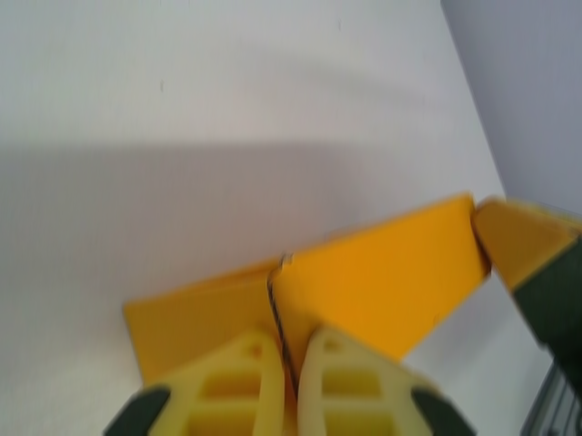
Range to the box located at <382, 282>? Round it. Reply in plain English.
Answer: About 12 centimetres from the camera.
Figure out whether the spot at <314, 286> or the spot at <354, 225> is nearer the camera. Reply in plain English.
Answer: The spot at <314, 286> is closer to the camera.
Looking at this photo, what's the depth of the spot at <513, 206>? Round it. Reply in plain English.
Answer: The depth is 17 centimetres.
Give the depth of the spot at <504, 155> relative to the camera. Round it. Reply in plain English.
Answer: Its depth is about 61 centimetres.
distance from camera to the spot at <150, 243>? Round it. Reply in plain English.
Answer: 17 centimetres from the camera.
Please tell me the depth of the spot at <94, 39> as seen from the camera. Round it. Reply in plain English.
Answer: The spot at <94, 39> sits about 18 centimetres away.
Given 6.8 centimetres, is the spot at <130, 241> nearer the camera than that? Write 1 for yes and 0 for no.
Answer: 0
